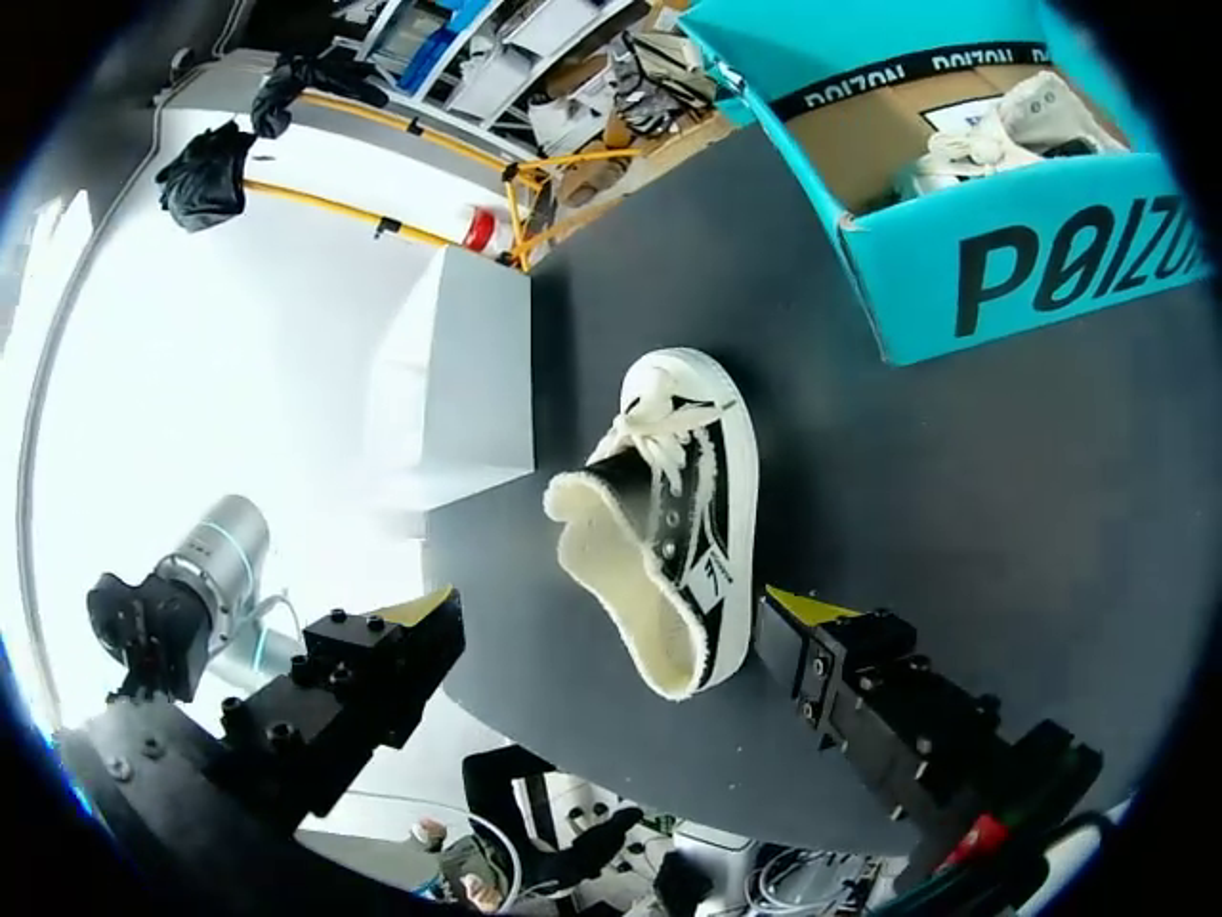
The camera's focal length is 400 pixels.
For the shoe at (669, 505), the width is 13.7 centimetres.
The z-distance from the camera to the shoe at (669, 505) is 22.7 centimetres.
